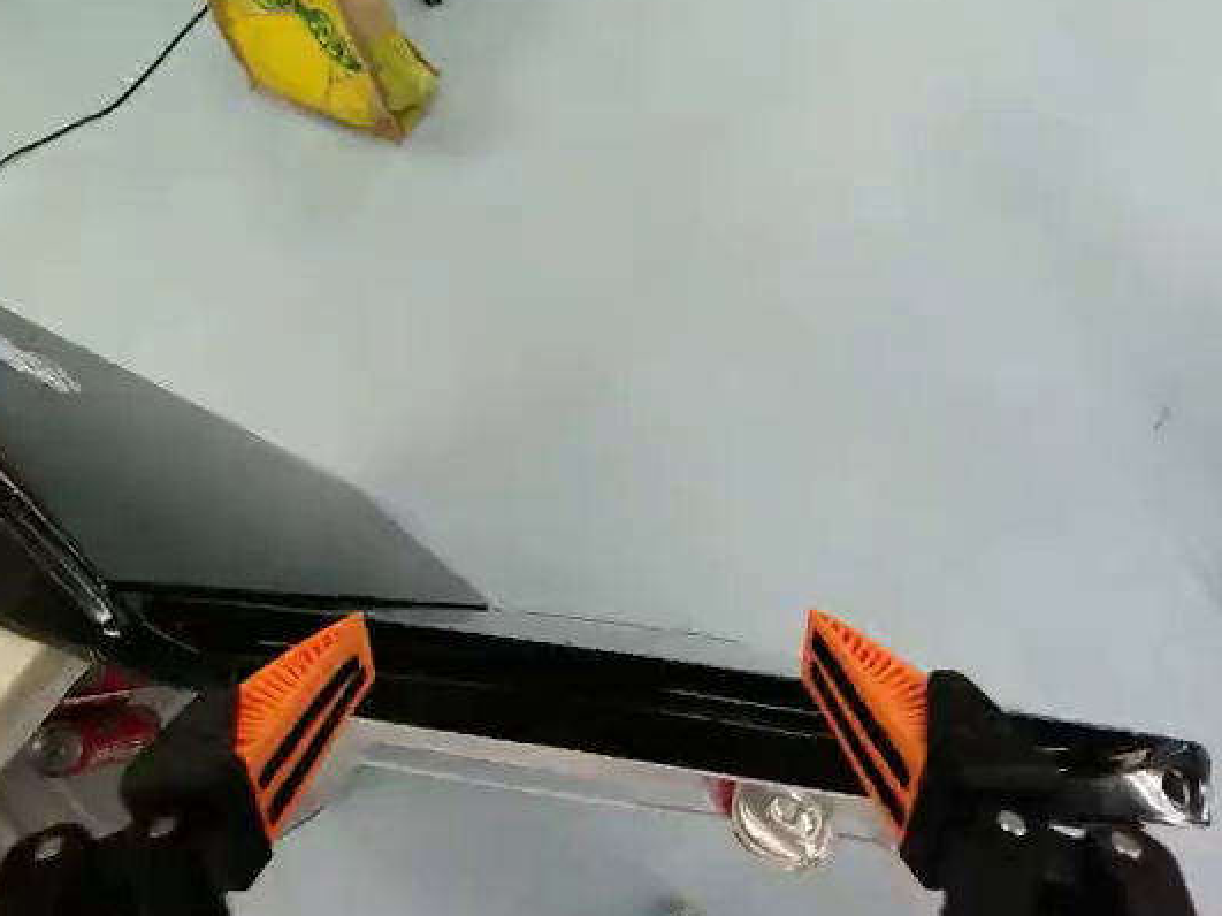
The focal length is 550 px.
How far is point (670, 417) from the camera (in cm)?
108.6
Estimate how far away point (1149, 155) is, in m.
1.127
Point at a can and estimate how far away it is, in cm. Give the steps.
Pixel: (86, 739)
Endpoints: (86, 710), (100, 764)
Apparent size = sqrt((100 - 86)^2 + (764 - 710)^2) = 56 px
True size ≈ 5.5 cm
Distance = focal length * true size / apparent size = 550 * 5.5 / 56 = 54.0 cm
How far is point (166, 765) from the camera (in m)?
0.111
